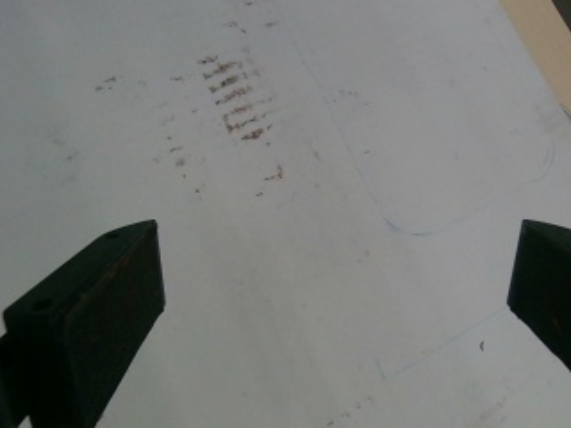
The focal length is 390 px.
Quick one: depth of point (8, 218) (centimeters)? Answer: Its depth is about 24.1 centimeters.
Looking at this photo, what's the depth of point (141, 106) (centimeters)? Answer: I'd say 27.0 centimeters.
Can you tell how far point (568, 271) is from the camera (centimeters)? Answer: 7.7 centimeters from the camera.
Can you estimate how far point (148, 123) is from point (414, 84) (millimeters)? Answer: ~207 millimeters
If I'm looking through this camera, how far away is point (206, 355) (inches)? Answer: It's about 9.5 inches away.
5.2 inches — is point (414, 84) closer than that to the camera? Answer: no
